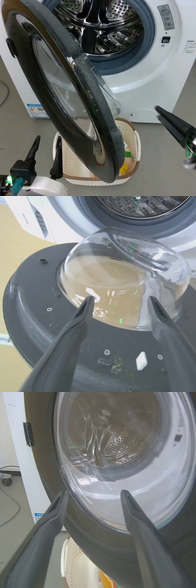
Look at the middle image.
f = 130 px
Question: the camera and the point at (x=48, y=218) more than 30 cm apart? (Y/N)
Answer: Y

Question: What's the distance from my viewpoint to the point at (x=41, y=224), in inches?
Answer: ~19.2 in

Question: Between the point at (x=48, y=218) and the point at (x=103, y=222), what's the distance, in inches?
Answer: ~6.7 in

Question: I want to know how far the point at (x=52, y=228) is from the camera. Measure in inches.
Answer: ~18.6 in

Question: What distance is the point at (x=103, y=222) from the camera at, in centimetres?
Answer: ~42.8 cm

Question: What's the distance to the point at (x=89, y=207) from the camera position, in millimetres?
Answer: ~397 mm

